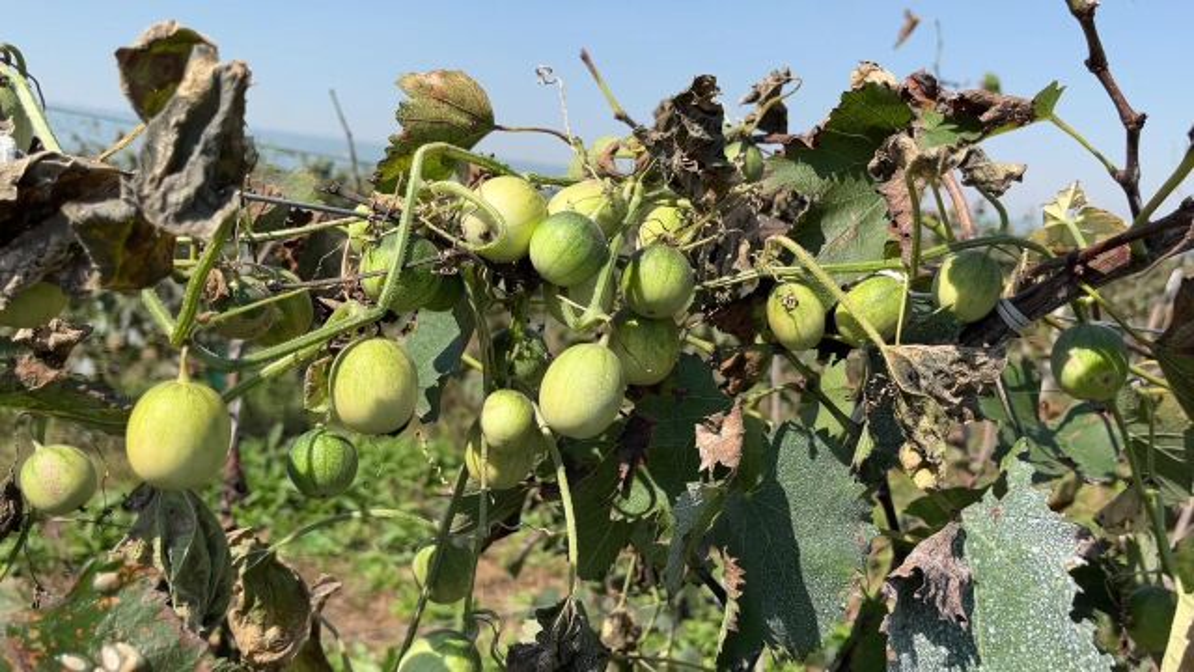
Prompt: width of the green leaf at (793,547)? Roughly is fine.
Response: Approx. 8 cm.

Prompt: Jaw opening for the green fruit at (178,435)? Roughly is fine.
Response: Approx. 5 cm.

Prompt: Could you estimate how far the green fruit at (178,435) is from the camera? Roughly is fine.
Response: Approx. 69 cm.

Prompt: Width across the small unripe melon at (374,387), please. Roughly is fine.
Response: Approx. 4 cm.

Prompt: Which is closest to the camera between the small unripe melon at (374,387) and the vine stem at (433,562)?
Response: The small unripe melon.

